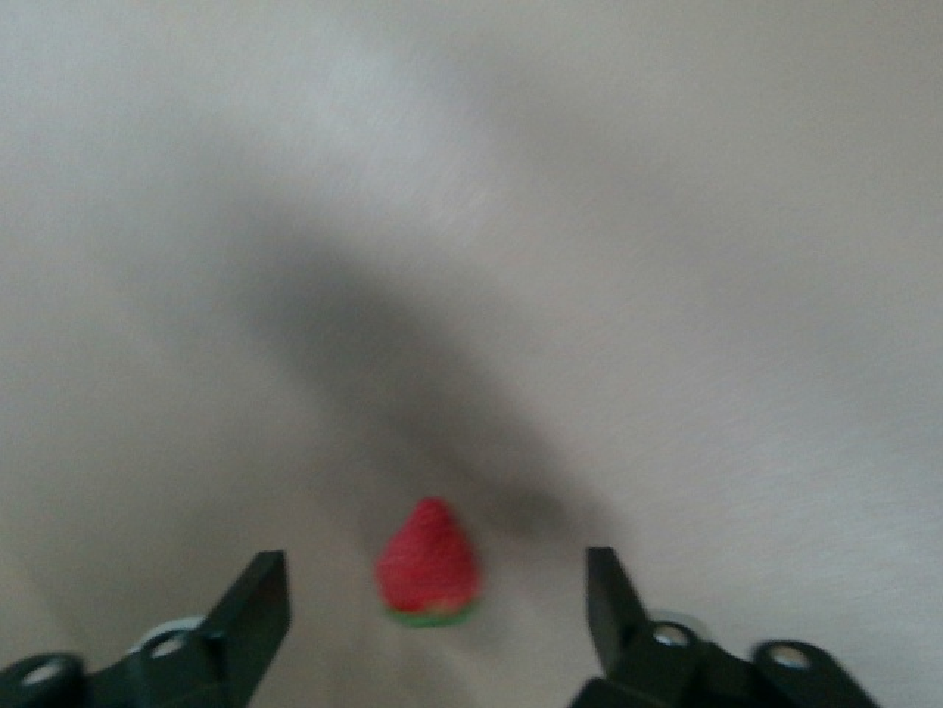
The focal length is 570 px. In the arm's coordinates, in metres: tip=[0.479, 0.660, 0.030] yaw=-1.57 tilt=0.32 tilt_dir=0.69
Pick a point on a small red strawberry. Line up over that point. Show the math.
Small red strawberry: at (429, 567)
Where the gripper would land: (462, 542)
Error right in the image: about -0.010 m
Error up in the image: about -0.007 m
Image right, in the arm's axes = (cos(yaw), sin(yaw)) = (cos(-1.57), sin(-1.57)) = (0.001, -1.000)
Image up, in the arm's axes = (-sin(yaw), cos(yaw)) = (1.000, 0.001)
Move = error right * image right + error up * image up = -0.010 * (0.001, -1.000) + (-0.007) * (1.000, 0.001) = (-0.007, 0.010) m
Goal = tip + move = (0.479, 0.660) + (-0.007, 0.010) = (0.472, 0.670) m
Distance to move = sqrt((-0.007)^2 + 0.010^2) = 0.012 m
Already lined up (within 0.02 m)? 0.012 < 0.02, so yes
